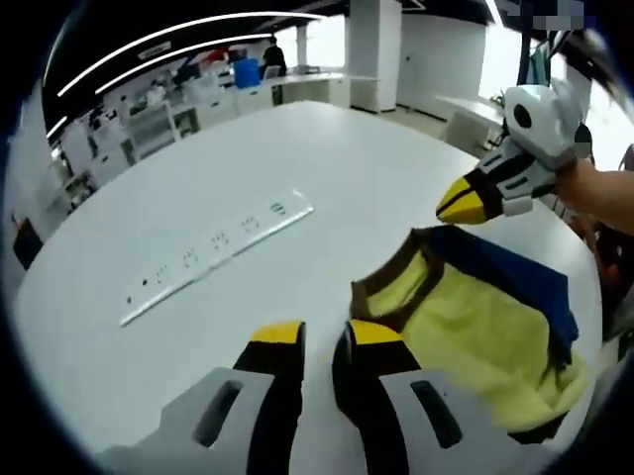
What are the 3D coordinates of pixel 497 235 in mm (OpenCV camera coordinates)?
(252, 2, 232)

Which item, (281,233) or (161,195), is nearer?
(281,233)

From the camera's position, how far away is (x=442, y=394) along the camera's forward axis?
4.4 centimetres

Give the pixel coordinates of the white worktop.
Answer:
[297,158]

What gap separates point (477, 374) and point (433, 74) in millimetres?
4898

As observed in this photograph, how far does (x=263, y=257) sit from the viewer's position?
210 millimetres

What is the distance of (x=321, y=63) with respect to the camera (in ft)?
12.807

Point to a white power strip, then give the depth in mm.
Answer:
(213,255), 210 mm

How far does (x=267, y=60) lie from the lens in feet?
9.691

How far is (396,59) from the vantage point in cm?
291.2

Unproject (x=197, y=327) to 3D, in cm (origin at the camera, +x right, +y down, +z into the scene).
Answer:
(-11.7, 8.6, 15.3)

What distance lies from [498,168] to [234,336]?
0.297 m

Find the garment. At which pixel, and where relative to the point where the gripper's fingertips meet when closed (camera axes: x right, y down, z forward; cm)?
(475, 317), offset (13.6, 2.4, 1.7)

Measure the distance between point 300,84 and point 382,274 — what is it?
318.7cm

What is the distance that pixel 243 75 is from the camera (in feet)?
5.398

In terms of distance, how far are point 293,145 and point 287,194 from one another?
0.173 metres

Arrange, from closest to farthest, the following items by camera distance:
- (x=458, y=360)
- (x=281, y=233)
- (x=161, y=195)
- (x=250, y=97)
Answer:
(x=458, y=360) < (x=281, y=233) < (x=161, y=195) < (x=250, y=97)

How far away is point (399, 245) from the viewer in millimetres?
222

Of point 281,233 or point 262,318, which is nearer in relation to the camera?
point 262,318

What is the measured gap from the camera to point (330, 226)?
0.243 metres
